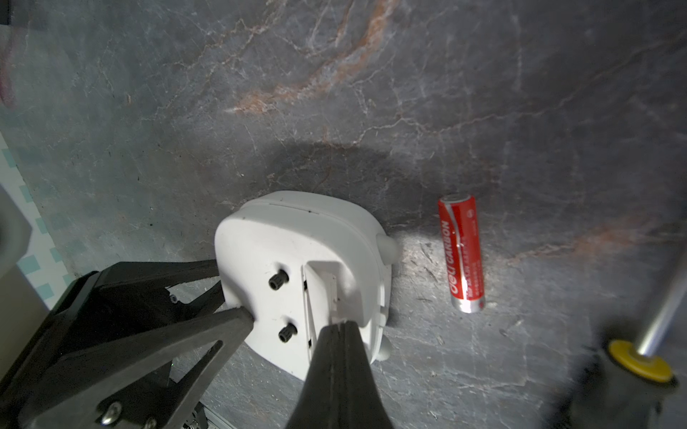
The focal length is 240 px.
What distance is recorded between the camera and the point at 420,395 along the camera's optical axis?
0.492 ft

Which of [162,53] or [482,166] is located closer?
[482,166]

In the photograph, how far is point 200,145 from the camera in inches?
6.55

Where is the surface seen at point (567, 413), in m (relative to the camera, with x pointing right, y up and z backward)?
(0.101, -0.085, -0.106)

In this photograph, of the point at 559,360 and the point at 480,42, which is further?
the point at 559,360

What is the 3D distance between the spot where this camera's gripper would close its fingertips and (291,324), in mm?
36

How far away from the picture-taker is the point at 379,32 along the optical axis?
0.318 ft

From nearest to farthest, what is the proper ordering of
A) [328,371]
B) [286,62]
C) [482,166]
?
[328,371]
[482,166]
[286,62]

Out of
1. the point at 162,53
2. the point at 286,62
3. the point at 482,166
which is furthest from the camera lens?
the point at 162,53

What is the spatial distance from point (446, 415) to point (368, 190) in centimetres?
13.9

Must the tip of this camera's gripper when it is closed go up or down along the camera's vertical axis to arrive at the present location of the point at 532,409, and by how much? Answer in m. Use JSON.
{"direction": "down", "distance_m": 0.043}

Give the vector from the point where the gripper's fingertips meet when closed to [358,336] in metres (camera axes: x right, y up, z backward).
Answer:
(0.006, 0.009, 0.011)

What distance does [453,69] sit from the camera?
9.0 centimetres

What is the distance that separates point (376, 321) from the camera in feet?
0.360

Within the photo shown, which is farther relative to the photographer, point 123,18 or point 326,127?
point 123,18

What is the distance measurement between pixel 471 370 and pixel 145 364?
158 mm

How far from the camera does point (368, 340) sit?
0.106 meters

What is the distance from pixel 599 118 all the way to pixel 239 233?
0.146 metres

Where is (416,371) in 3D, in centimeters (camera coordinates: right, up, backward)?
(4.7, -9.3, -14.5)

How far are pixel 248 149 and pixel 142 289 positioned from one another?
0.100 m

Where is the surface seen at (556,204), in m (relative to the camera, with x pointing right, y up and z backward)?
(0.081, 0.001, -0.089)

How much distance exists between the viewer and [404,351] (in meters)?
0.144

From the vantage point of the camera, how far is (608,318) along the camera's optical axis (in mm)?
93

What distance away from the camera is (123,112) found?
19.5cm

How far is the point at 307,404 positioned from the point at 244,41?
148 millimetres

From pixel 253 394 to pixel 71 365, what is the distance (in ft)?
0.670

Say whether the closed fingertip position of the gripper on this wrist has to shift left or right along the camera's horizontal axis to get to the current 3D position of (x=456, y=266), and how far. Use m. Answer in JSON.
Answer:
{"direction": "right", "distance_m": 0.049}
